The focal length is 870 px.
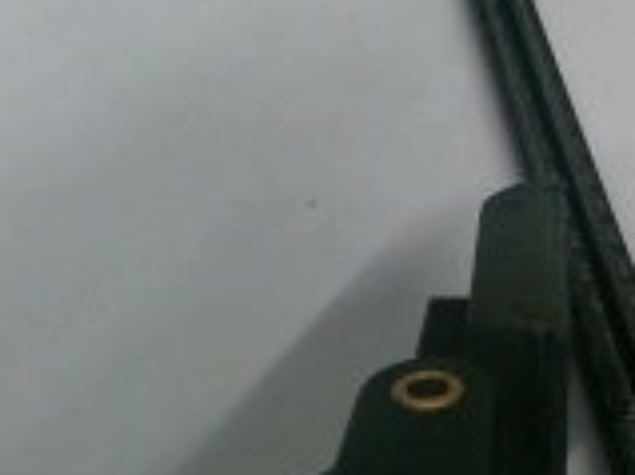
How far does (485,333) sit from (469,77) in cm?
7.0

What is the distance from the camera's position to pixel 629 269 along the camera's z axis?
0.106 metres

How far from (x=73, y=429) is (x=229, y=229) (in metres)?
0.032

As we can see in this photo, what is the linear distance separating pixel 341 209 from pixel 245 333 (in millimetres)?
22

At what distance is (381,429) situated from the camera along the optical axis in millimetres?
66

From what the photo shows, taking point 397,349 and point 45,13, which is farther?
point 45,13

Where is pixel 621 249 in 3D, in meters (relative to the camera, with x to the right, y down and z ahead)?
(0.039, 0.002, 0.108)

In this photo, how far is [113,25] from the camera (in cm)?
14.1

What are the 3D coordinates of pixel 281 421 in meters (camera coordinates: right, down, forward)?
(-0.004, 0.024, 0.118)

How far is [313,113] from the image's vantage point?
13.4 centimetres

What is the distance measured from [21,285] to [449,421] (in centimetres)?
7.7

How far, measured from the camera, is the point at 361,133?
133mm

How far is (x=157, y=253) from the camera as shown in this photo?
12.7 centimetres

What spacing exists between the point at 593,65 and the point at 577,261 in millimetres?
43

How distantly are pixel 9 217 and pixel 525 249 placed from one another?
3.01 inches

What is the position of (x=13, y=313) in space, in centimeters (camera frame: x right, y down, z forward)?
(-3.8, 1.0, 12.5)

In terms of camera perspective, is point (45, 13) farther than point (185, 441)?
Yes

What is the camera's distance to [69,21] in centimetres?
14.1

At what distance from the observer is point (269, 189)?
13.0 centimetres

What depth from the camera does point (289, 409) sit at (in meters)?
0.118
